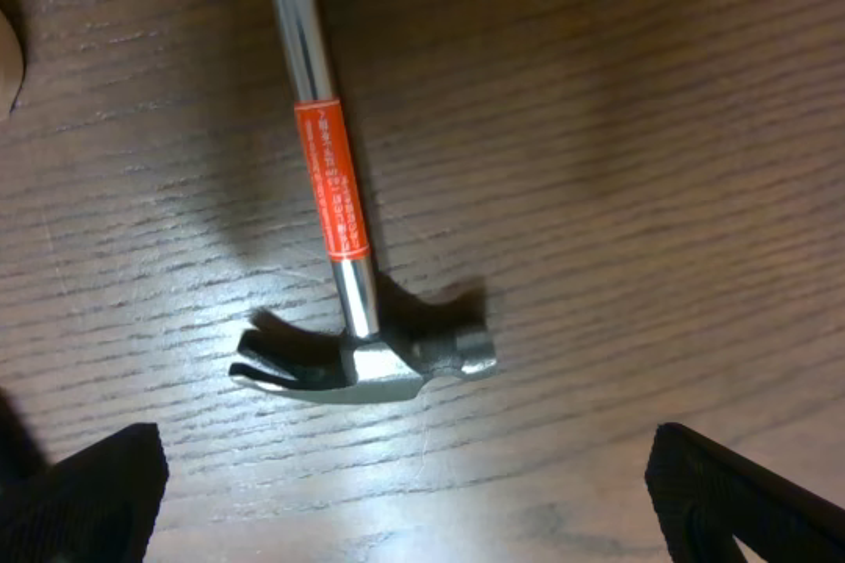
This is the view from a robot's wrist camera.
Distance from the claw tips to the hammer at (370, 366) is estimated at 1.4 inches.
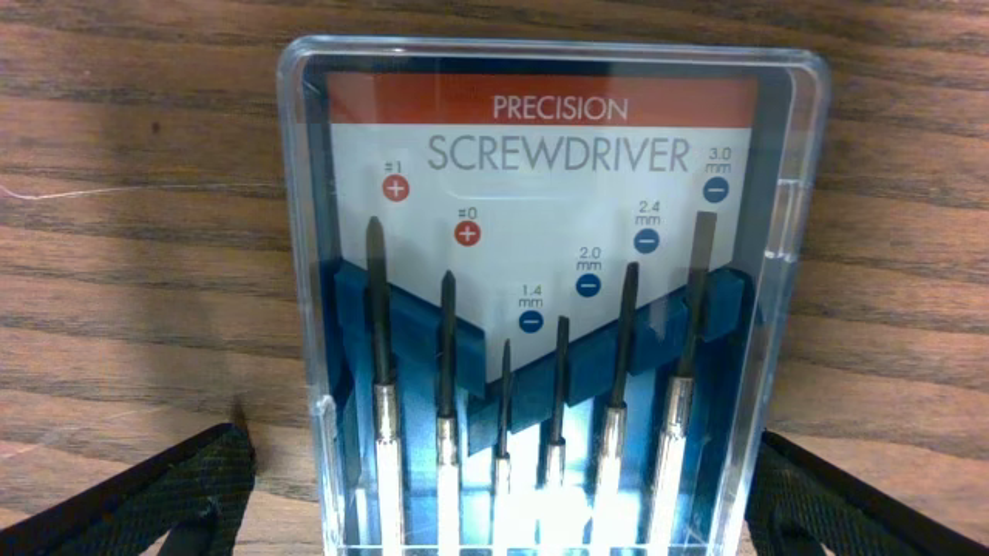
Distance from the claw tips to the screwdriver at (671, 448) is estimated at 1.3 inches.
